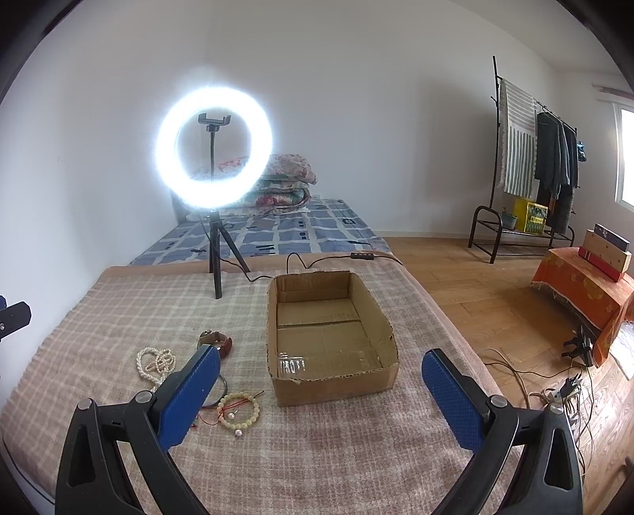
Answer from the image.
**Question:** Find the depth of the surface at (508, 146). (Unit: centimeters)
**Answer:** 121.9

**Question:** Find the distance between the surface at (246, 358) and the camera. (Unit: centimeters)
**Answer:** 36.4

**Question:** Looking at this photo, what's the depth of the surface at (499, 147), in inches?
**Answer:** 50.8

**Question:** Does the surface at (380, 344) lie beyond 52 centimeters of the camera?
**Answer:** No.

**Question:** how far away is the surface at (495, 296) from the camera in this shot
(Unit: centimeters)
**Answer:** 112.4

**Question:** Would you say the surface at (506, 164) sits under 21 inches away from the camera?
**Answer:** No.

